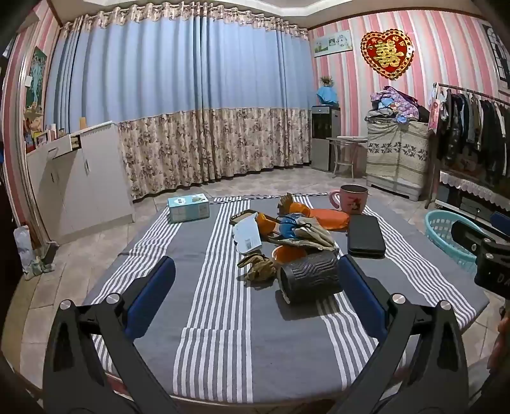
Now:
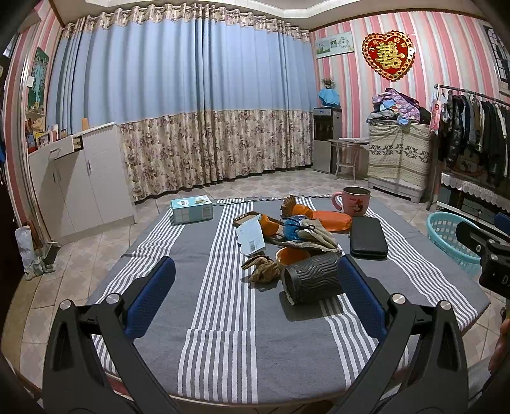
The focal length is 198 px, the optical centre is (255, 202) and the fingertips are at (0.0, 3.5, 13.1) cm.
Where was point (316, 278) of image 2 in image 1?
[312, 277]
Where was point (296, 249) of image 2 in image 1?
[293, 248]
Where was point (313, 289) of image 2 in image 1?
[309, 287]
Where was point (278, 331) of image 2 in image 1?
[273, 330]
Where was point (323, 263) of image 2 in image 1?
[319, 261]
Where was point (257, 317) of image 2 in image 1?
[252, 316]
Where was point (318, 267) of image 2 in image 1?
[314, 266]
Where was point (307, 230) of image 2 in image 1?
[304, 228]
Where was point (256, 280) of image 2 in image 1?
[252, 278]
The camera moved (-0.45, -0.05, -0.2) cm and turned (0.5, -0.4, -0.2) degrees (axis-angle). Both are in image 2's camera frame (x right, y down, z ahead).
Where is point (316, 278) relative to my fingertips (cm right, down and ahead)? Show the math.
Match in image 1: (312, 277)
Lens distortion: small
With the camera's turn undone = (312, 277) rotated by (-0.5, 0.4, 0.2) degrees = (313, 279)
Parallax in x = 313 - 316 = -3 px, too small to triangulate
Depth by eye ≈ 22.4 cm
Right of the camera ≈ 7.6 cm
Down from the camera ≈ 9.4 cm
From the fingertips = (right, down, depth) - fingertips = (7.6, 9.4, 22.4) - (0.0, 3.5, 13.1) = (7.6, 5.9, 9.3) cm
Between the fingers? no
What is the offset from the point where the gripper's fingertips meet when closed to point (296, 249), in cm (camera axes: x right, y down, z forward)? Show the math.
Match in image 1: (293, 248)
Lens distortion: small
With the camera's turn undone = (293, 248) rotated by (-0.5, 0.4, 0.2) degrees = (294, 250)
Parallax in x = 294 - 296 = -2 px, too small to triangulate
Depth by eye ≈ 33.5 cm
Right of the camera ≈ 7.3 cm
Down from the camera ≈ 8.3 cm
From the fingertips = (right, down, depth) - fingertips = (7.3, 8.3, 33.5) - (0.0, 3.5, 13.1) = (7.3, 4.8, 20.4) cm
Between the fingers? no
